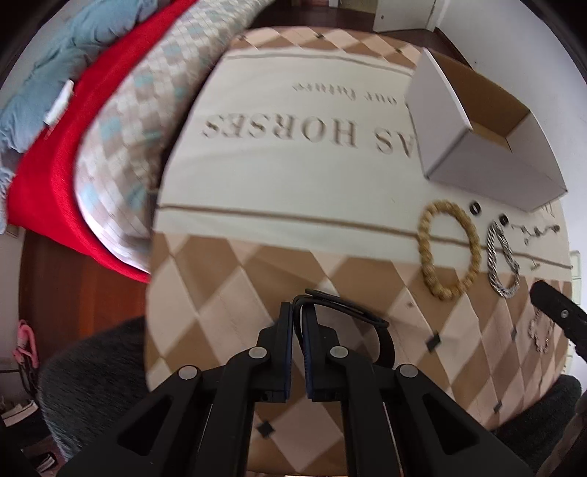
pixel column 260, row 368 distance to camera - 7.0 cm
pixel column 222, row 251 → pixel column 260, row 368 length - 10.7 cm
pixel column 204, row 367 range from camera - 14.2 cm
depth to pixel column 136, row 188 - 21.2 cm
measured distance pixel column 136, row 188 to pixel column 204, row 367 - 21.2 cm
